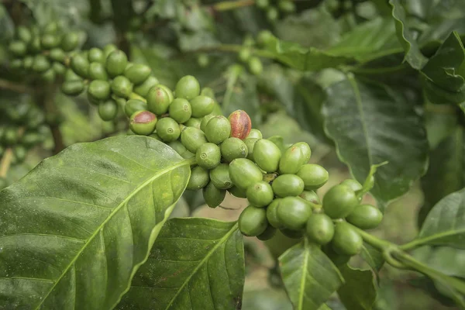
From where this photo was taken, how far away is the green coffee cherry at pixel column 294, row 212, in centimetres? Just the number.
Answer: 25.9
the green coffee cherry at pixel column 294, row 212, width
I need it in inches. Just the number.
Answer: 0.5
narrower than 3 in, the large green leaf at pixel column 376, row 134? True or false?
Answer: True.
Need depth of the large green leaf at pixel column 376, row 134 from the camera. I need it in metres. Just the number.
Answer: 0.384
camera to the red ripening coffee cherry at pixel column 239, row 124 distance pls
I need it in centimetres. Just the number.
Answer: 29.9
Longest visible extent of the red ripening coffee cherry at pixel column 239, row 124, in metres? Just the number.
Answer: 0.014
